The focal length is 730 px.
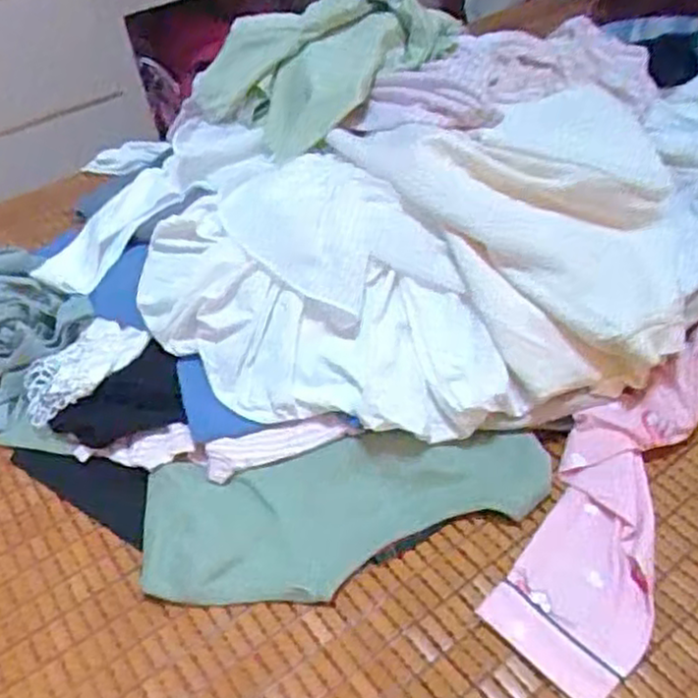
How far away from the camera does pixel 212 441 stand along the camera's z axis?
696mm

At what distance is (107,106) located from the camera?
1947mm

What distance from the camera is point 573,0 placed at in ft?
5.492

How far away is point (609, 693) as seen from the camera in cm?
52.2

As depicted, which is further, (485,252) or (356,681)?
(485,252)

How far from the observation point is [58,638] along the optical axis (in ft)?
1.959

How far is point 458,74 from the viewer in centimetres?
83.8

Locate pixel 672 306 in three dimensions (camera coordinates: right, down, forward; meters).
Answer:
(0.301, -0.040, 0.674)

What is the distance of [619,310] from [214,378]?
38.8 centimetres

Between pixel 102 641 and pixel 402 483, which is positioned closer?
pixel 102 641

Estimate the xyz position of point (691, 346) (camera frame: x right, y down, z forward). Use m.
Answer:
(0.329, -0.002, 0.698)

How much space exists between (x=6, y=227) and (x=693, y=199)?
0.958 meters

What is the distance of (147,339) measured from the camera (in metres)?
0.782

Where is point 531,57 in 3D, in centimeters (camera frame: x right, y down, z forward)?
(24.1, -38.5, 96.5)

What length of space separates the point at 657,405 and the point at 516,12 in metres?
1.320

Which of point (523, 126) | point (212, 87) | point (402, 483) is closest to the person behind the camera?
point (402, 483)

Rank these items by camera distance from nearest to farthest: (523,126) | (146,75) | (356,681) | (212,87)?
(356,681) → (523,126) → (212,87) → (146,75)

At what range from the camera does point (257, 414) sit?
2.310 ft

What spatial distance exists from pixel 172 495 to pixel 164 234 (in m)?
0.298

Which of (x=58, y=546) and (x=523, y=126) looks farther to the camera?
(x=523, y=126)

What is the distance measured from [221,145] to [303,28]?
17.6cm

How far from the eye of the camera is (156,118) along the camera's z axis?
6.801 feet

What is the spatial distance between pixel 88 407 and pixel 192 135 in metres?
0.398
